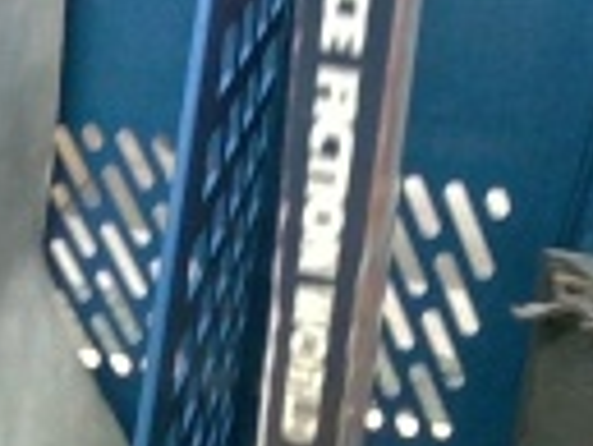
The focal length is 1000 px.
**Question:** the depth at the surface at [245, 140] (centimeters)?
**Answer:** About 22.5 cm from the camera.

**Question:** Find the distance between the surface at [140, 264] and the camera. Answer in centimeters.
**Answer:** The depth is 30.6 cm.

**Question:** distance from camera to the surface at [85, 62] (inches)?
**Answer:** 10.9 in from the camera.

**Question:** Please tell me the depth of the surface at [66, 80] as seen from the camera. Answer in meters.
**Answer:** 0.280 m or so.

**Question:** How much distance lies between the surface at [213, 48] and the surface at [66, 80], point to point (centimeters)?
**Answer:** Estimated: 12.1 cm.

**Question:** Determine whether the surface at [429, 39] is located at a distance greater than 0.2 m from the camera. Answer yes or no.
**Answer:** Yes

